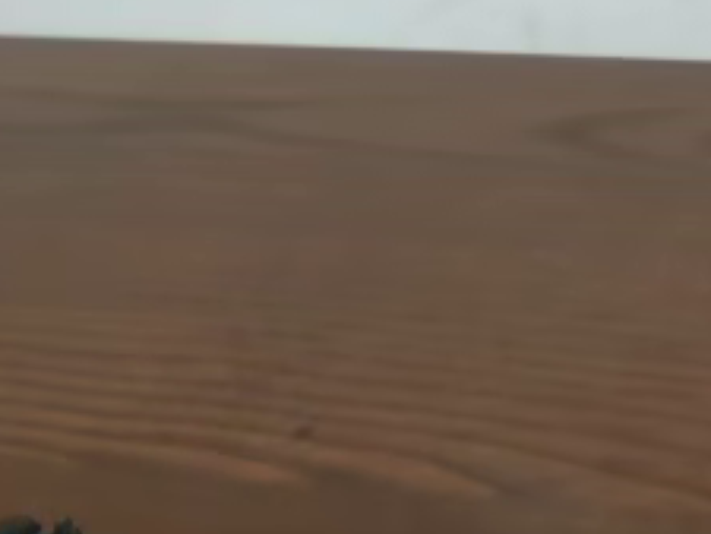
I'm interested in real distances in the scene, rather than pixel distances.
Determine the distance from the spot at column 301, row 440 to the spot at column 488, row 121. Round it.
Just about 24 centimetres.
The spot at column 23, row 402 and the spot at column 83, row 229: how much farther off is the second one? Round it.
Depth difference is 10 centimetres.
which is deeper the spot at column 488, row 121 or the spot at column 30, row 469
the spot at column 488, row 121
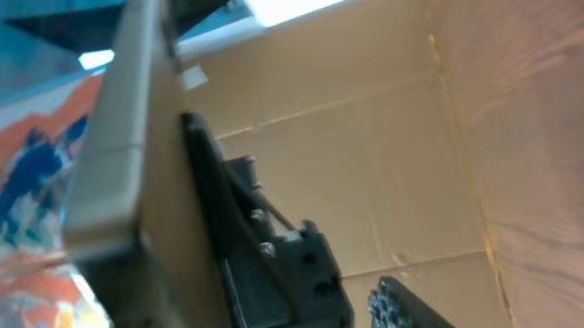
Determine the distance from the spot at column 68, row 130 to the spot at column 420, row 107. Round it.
Just about 90 centimetres.
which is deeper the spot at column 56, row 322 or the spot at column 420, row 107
the spot at column 56, row 322
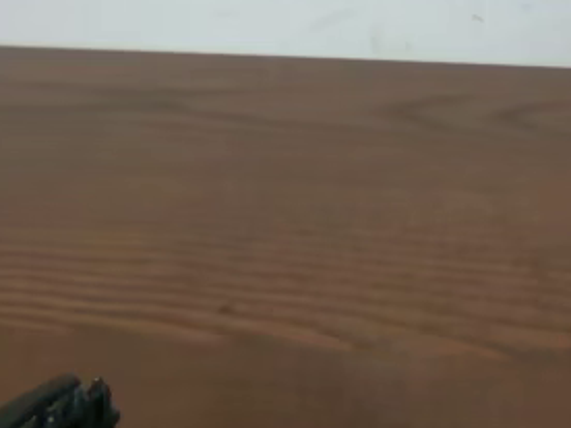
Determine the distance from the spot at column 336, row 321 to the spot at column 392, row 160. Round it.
Just about 16 centimetres.
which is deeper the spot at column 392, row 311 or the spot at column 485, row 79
the spot at column 485, row 79
